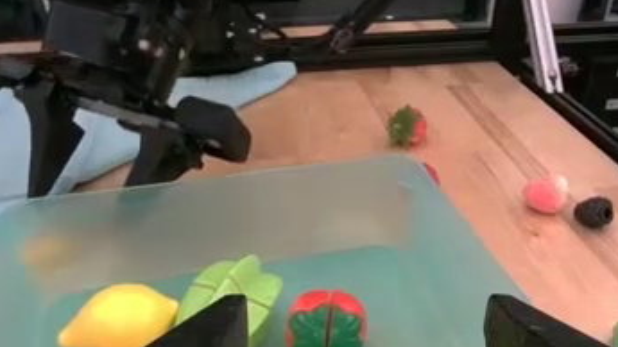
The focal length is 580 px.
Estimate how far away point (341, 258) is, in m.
0.398
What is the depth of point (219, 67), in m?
0.664
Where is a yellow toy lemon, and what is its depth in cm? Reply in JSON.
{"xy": [126, 315], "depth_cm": 30.3}
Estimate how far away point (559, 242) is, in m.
0.413
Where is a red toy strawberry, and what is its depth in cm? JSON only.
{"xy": [325, 333], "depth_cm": 29.3}
